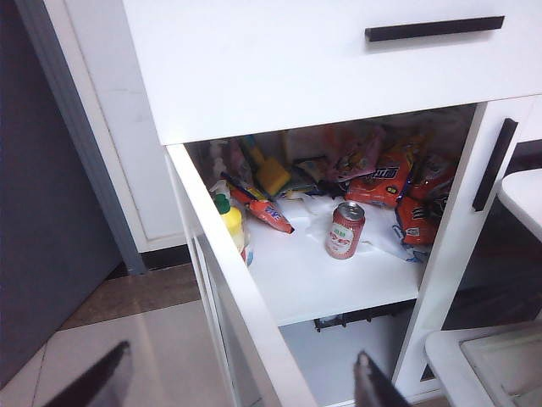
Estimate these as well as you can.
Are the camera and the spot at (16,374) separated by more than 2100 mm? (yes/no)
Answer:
No
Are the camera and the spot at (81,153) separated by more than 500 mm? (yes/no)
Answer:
Yes
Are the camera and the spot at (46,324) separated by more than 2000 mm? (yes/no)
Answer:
No
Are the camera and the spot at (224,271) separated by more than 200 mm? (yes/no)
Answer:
Yes
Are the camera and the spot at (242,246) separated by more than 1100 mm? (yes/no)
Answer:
No
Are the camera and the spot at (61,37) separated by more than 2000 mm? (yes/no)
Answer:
No
